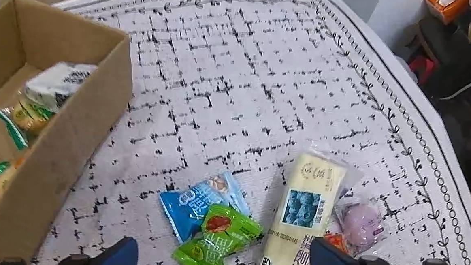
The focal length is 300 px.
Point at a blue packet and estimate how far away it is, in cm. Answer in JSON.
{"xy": [186, 208], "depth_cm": 23.2}
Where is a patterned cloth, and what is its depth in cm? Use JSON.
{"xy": [242, 77], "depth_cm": 32.5}
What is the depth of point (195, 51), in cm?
34.1
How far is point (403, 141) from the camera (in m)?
0.311
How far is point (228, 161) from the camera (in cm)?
27.2
